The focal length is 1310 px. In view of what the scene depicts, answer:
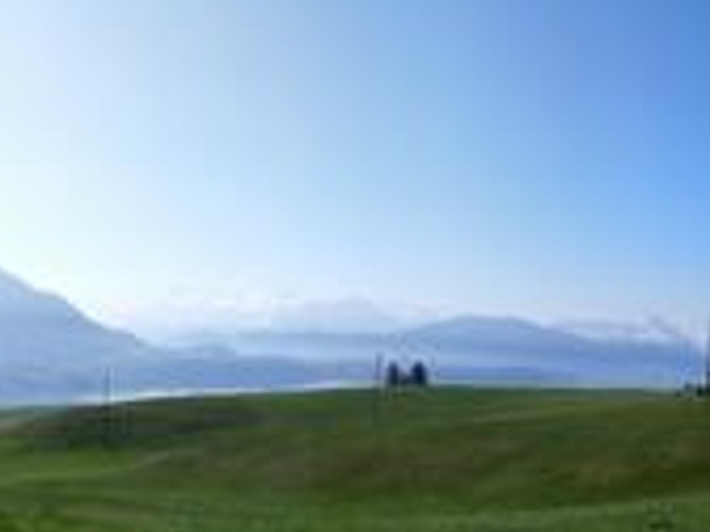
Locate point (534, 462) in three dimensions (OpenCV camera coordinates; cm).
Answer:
(609, 685, 4624)

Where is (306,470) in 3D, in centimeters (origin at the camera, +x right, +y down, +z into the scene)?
(-199, 792, 5034)

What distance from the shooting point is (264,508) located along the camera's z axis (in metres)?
39.3

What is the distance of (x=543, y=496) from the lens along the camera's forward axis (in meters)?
40.3

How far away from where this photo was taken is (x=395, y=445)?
173 feet

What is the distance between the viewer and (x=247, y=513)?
36.6 metres

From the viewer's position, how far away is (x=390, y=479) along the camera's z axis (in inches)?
1815

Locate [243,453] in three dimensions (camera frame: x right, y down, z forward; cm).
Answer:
(-517, 848, 5847)

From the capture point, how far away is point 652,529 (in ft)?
60.9

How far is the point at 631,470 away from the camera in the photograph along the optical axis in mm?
42619

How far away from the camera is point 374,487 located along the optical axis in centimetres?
4508

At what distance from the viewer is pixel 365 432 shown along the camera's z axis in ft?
198

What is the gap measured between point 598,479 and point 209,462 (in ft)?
67.1
